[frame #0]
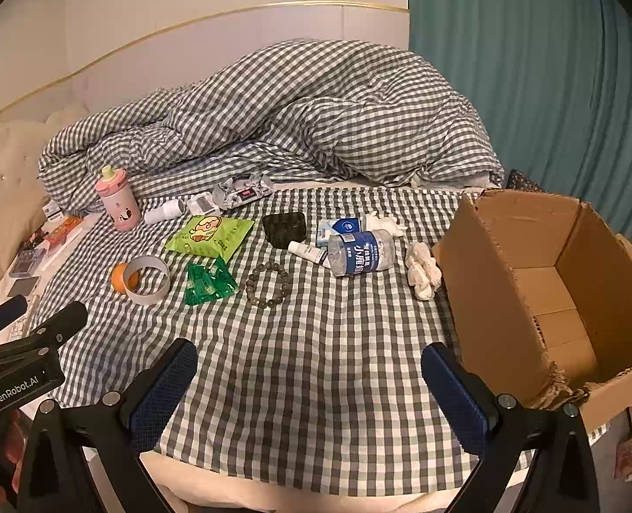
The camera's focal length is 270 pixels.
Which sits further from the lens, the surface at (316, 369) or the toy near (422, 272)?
the toy near (422, 272)
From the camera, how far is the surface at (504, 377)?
That's 17.6 centimetres.
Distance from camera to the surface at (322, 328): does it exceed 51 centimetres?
no
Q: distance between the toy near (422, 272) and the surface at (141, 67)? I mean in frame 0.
Approximately 170.2 centimetres.
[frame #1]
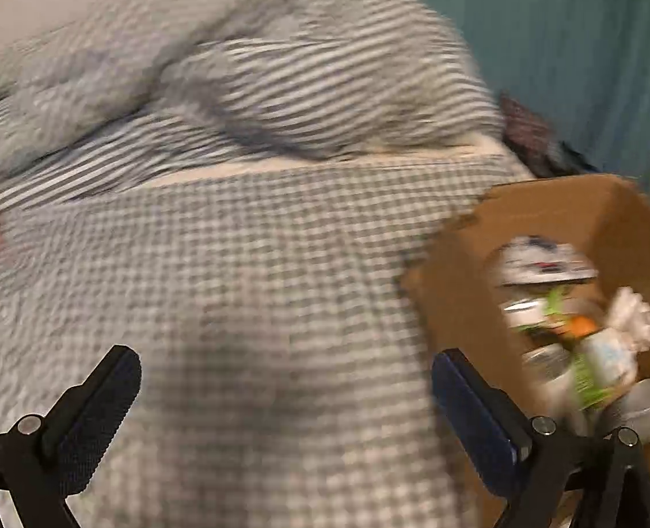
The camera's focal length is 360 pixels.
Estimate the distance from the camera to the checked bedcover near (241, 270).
It's 40.9 centimetres away.
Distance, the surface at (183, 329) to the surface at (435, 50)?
Approximately 55.3 centimetres.
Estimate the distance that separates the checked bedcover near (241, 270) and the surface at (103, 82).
Estimated: 32.4 centimetres.
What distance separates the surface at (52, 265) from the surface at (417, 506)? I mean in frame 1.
Looks like 53.3 centimetres.
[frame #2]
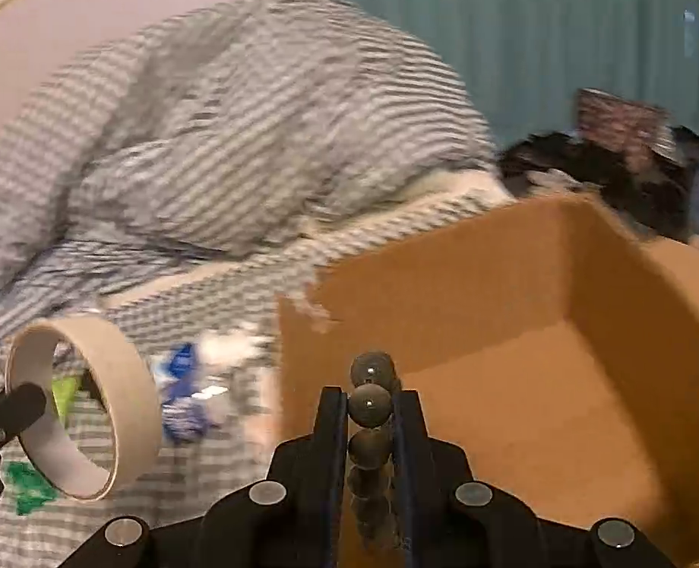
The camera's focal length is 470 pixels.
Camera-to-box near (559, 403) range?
It's roughly 36.2 centimetres from the lens.
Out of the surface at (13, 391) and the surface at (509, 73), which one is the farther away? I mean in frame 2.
That would be the surface at (509, 73).
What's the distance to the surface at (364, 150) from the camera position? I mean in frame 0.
Roughly 51.3 centimetres from the viewpoint.
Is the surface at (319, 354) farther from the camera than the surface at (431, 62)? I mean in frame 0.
no
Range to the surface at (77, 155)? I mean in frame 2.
Somewhere near 52.6 centimetres.
